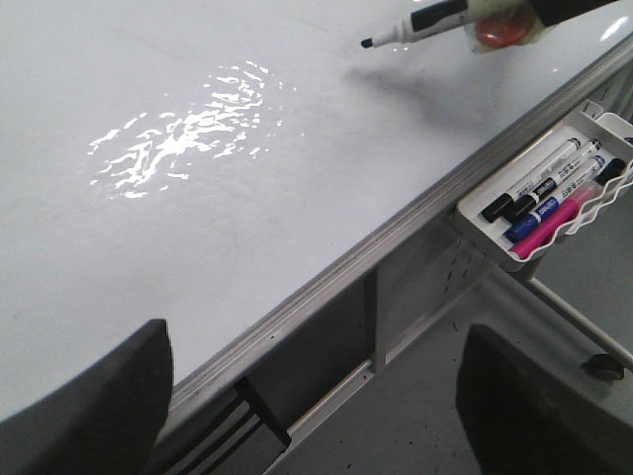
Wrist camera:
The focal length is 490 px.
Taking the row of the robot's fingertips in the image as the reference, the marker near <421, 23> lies above it.
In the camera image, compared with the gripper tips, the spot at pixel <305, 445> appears lower.
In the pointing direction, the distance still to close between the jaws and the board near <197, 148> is 6 in.
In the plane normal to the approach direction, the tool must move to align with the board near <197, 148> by 2 in left and 1 in up.
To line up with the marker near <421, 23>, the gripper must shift right.
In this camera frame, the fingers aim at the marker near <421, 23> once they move up.
